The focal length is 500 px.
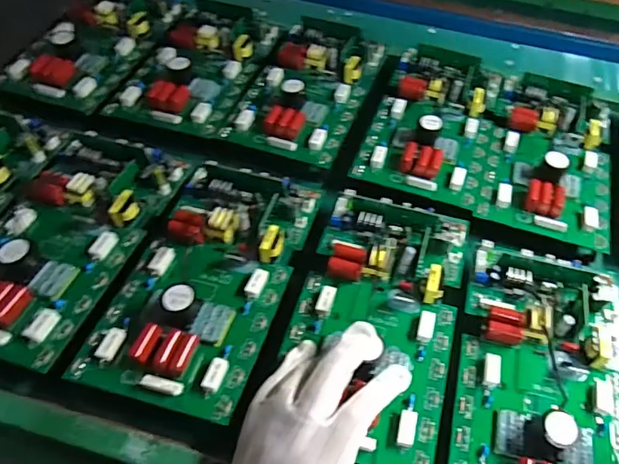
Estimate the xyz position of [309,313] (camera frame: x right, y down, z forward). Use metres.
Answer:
(0.001, 0.065, 0.398)

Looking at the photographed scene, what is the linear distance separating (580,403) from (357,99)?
1.227 feet

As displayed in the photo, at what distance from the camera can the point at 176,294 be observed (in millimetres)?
375

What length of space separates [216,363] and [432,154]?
0.279 m

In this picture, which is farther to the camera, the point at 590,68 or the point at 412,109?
the point at 590,68

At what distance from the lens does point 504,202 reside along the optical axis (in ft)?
1.495

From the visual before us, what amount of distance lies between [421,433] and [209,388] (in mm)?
152

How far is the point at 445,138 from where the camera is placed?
0.515 metres

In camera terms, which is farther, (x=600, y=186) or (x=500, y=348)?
(x=600, y=186)

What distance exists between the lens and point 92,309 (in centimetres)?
41.0

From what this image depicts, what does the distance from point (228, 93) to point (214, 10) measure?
15.0 centimetres

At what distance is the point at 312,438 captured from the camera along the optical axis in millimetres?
307

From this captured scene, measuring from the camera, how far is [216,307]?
399 millimetres

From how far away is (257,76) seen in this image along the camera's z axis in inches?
22.91

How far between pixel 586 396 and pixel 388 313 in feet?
0.524

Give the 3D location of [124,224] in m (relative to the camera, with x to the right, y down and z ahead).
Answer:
(-0.162, -0.006, 0.459)

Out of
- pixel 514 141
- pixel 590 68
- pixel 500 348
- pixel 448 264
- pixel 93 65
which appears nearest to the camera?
pixel 500 348

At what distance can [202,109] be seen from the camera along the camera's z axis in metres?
0.539

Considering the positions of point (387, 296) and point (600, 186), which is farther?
point (600, 186)

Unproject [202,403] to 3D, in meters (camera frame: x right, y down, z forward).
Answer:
(-0.074, 0.121, 0.360)

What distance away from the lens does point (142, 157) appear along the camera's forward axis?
484 mm

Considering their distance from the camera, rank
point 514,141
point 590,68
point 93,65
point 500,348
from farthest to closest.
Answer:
point 590,68 → point 93,65 → point 514,141 → point 500,348

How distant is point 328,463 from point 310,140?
31.1 cm
